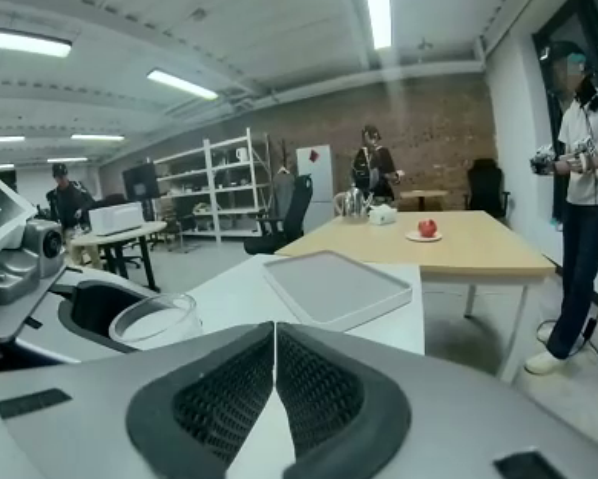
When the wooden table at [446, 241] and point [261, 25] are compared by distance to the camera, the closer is the wooden table at [446, 241].
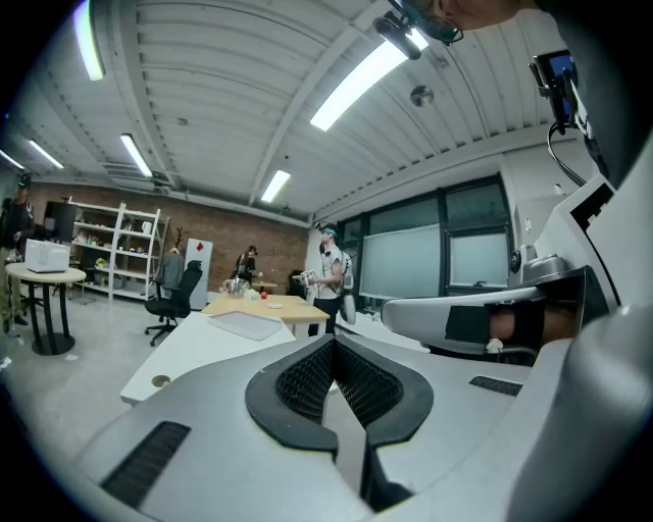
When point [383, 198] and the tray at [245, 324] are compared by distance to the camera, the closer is the tray at [245, 324].
